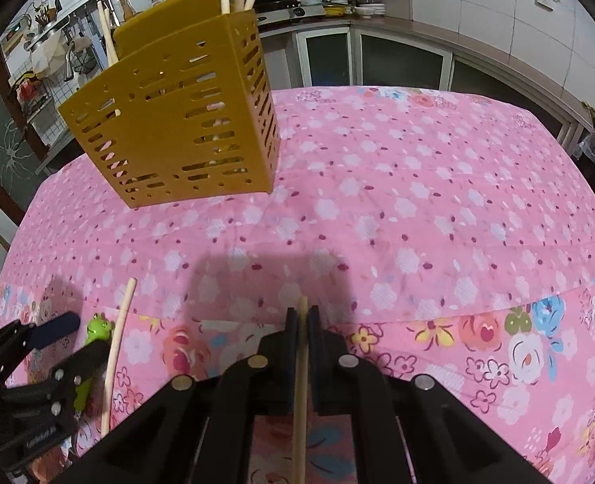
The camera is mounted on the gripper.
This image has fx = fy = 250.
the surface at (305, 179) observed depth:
18.2 cm
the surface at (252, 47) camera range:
12.4 cm
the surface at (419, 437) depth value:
4.7 cm
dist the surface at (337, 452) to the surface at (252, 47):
23.8 cm
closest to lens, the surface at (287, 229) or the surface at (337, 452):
the surface at (337, 452)
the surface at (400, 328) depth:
11.5 cm
